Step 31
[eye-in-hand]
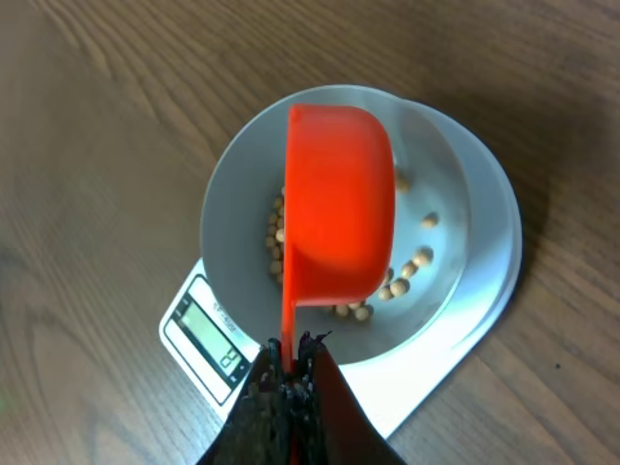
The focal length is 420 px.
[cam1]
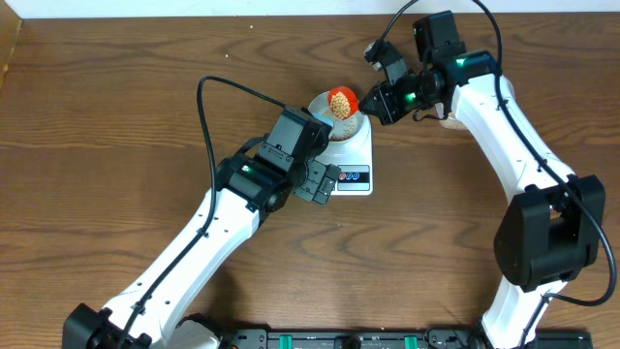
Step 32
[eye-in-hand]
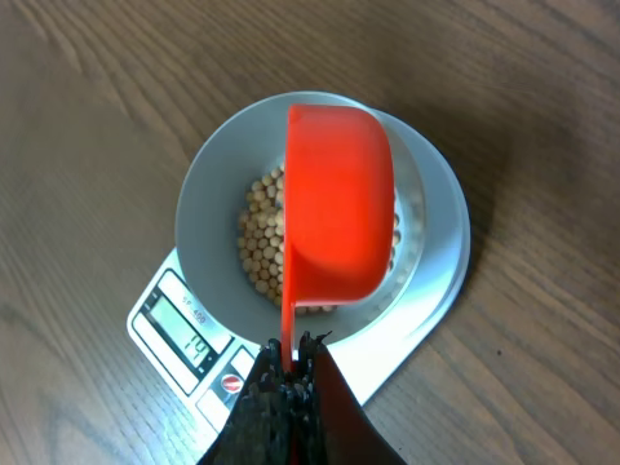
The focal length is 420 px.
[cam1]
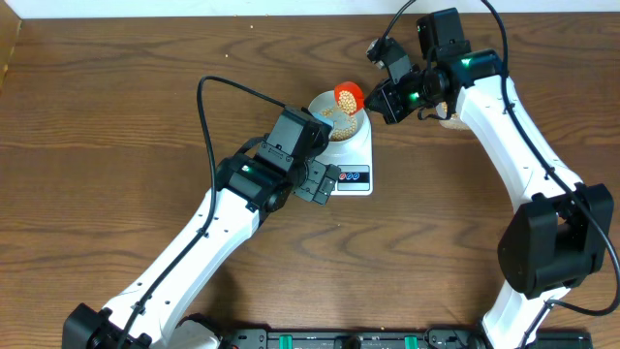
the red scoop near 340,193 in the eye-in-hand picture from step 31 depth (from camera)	9.8 centimeters.
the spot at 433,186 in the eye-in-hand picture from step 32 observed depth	21.5 centimeters.
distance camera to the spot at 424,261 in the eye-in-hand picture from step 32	21.3 centimeters.
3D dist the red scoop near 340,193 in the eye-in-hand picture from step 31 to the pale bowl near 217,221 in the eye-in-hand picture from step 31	11.9 centimeters.
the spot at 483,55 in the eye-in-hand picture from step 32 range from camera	25.7 centimeters.
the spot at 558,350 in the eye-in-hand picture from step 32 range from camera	22.7 centimeters.
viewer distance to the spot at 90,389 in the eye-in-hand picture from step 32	30.7 centimeters.
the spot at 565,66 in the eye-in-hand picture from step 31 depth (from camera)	22.5 centimeters.
